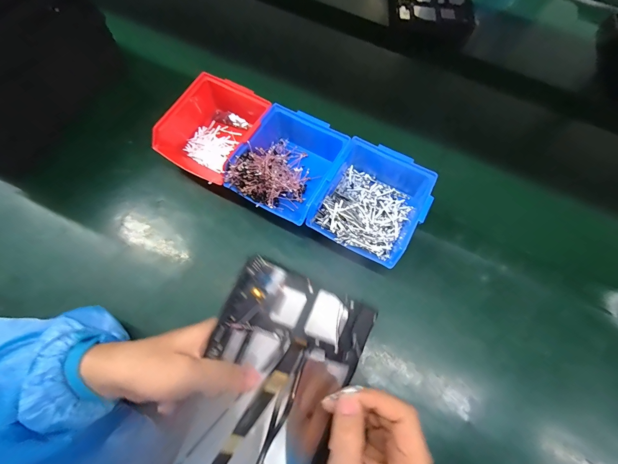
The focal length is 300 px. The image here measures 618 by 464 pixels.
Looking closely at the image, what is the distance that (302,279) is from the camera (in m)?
0.284

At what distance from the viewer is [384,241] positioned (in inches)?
15.18

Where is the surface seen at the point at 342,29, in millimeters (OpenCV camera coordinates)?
(70, -428, 628)

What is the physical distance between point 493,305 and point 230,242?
1.157ft

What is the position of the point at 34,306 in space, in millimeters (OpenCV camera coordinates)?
(-341, 93, 369)

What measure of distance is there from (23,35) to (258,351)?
0.451 m

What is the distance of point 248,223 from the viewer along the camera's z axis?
1.353 ft

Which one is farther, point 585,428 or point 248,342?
point 585,428

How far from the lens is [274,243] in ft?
1.346

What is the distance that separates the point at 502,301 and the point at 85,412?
0.464 m

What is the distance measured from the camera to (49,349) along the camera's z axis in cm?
26.1

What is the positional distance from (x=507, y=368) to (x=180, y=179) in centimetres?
49.1

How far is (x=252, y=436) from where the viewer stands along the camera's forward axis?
10.67 inches

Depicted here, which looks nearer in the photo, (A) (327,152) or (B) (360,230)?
(B) (360,230)

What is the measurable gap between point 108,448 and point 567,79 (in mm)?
1111

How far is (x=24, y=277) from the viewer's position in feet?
1.278

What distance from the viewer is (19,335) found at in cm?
28.9

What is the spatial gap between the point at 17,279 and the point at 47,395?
0.227m

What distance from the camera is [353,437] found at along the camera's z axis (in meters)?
0.221

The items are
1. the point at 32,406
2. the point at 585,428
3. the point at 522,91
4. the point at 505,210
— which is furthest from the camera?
the point at 522,91

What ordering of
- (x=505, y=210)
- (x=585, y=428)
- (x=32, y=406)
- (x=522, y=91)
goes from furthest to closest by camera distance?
(x=522, y=91) → (x=505, y=210) → (x=585, y=428) → (x=32, y=406)

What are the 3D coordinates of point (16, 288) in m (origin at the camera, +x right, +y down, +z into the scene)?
(-0.375, 0.073, 0.382)

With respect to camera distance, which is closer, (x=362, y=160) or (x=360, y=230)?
(x=360, y=230)
